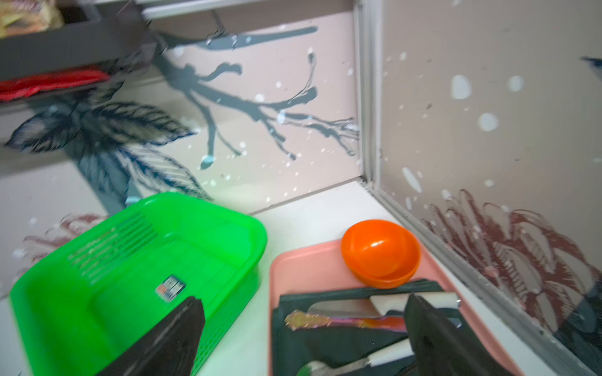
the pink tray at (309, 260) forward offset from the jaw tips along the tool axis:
0.230 m
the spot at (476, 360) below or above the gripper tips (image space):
below
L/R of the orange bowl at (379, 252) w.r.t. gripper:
right
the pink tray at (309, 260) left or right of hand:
right
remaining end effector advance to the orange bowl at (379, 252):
0.199 m
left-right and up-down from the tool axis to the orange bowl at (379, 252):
right by 0.123 m; down by 0.154 m
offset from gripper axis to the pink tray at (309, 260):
right by 0.012 m; down by 0.201 m
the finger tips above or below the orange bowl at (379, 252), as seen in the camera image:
below
